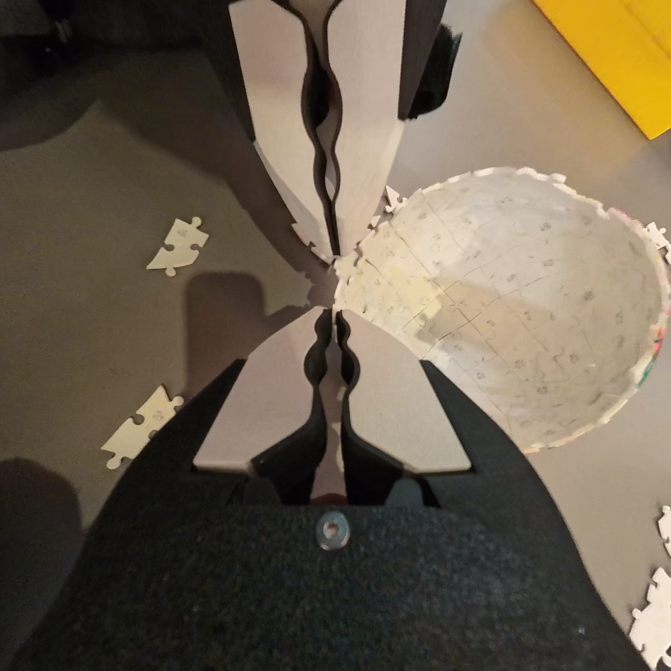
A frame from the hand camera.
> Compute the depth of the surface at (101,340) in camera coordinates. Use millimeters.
164
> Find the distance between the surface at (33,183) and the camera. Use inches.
6.9
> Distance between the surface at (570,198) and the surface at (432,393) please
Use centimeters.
10.8
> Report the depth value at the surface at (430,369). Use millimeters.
91
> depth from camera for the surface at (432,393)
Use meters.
0.082
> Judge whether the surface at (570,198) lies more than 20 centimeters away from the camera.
No
